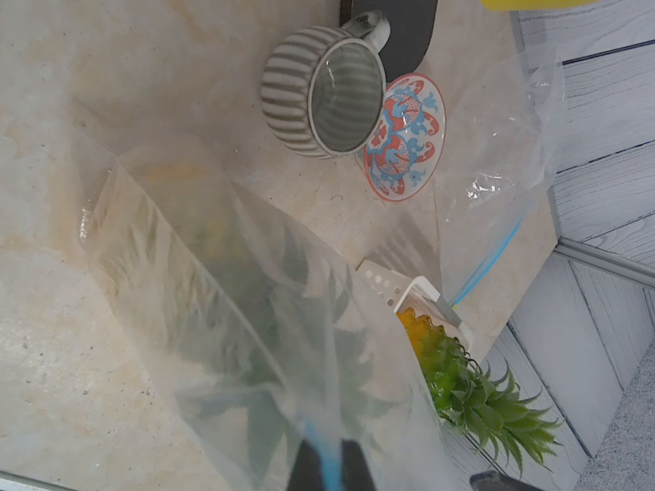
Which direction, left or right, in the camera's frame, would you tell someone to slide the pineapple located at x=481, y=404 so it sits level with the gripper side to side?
left

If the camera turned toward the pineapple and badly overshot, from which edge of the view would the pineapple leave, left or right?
left

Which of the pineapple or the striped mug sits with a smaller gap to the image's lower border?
the pineapple

